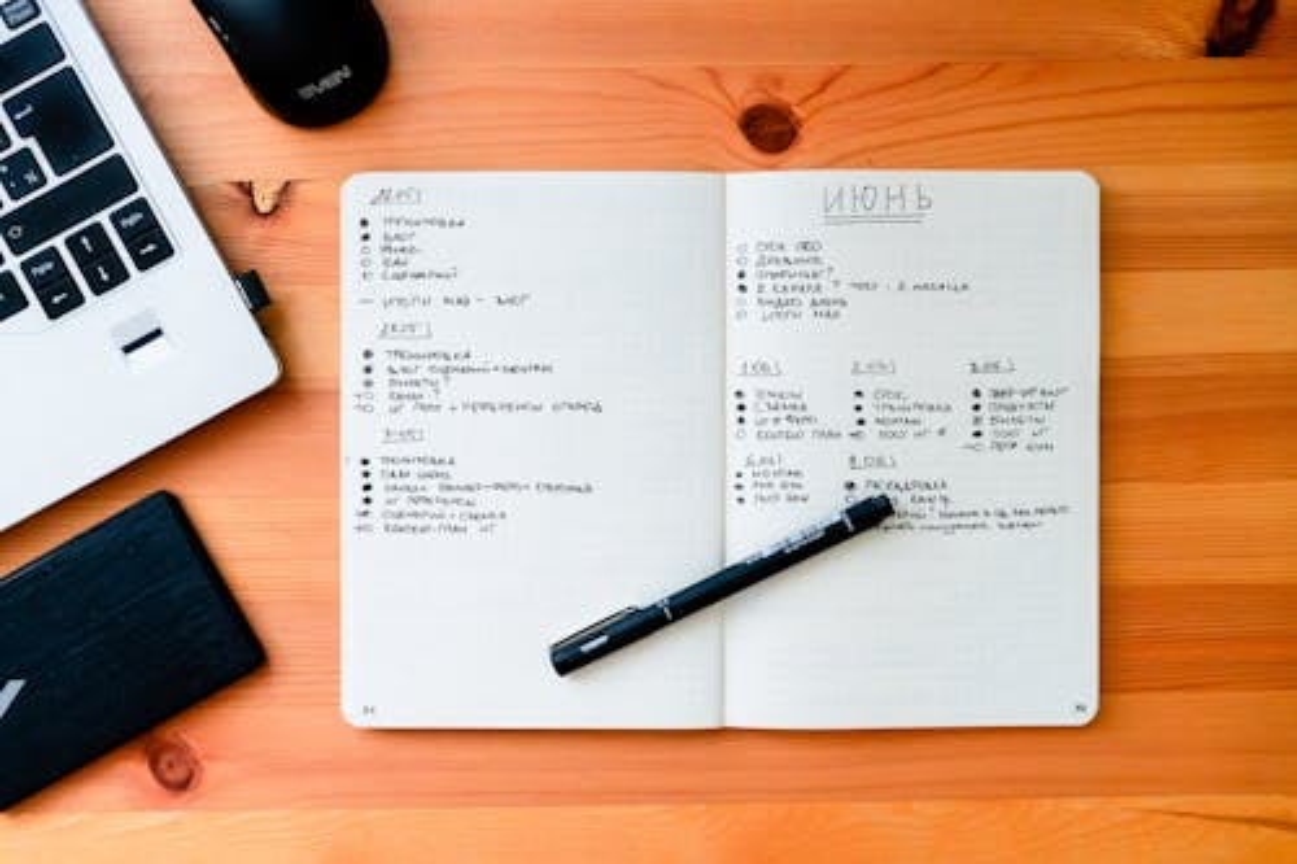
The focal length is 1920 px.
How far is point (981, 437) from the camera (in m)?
0.73
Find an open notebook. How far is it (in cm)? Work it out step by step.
Location: (722, 447)
Edge pixels: (343, 442), (1095, 447)
Apparent size = √((1095 − 343)² + (447 − 442)²) = 752 px
Real size ≈ 28.4 cm
Depth = focal length × real size / apparent size = 1920 × 28.4 / 752 = 72.5 cm
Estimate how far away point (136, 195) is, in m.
0.70
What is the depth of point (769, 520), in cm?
72.5
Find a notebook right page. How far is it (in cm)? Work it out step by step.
Location: (927, 426)
Edge pixels: (911, 172), (916, 722)
Apparent size = √((916 − 911)² + (722 − 172)²) = 550 px
Real size ≈ 20.8 cm
Depth = focal length × real size / apparent size = 1920 × 20.8 / 550 = 72.6 cm
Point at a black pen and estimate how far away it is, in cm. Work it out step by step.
Location: (714, 587)
Edge pixels: (551, 662), (891, 502)
Apparent size = √((891 − 551)² + (662 − 502)²) = 376 px
Real size ≈ 14.0 cm
Depth = focal length × real size / apparent size = 1920 × 14.0 / 376 = 71.5 cm
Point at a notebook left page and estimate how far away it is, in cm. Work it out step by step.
Location: (527, 444)
Edge pixels: (517, 725), (543, 175)
Apparent size = √((543 − 517)² + (725 − 175)²) = 551 px
Real size ≈ 20.8 cm
Depth = focal length × real size / apparent size = 1920 × 20.8 / 551 = 72.5 cm
